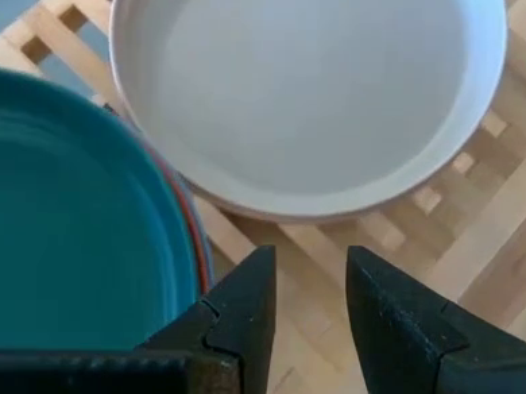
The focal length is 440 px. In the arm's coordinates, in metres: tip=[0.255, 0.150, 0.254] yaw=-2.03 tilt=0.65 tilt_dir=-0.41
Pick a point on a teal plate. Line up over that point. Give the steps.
Teal plate: at (18, 242)
Spot straight below the gripper: (307, 294)
Gap right in the picture ≈ -0.118 m
Gap up in the picture ≈ 0.018 m
Picture right, in the arm's axes = (cos(yaw), sin(yaw)) = (cos(-2.03), sin(-2.03)) = (-0.443, -0.896)
Picture up, in the arm's axes = (-sin(yaw), cos(yaw)) = (0.896, -0.443)
Move = gap right × picture right + gap up × picture up = -0.118 × (-0.443, -0.896) + 0.018 × (0.896, -0.443) = (0.068, 0.098) m
Goal = tip + move = (0.255, 0.150) + (0.068, 0.098) = (0.323, 0.248) m
Length of the move = √(0.068² + 0.098²) = 0.119 m
Lined up already (within 0.02 m)? 0.119 ≥ 0.02, so no
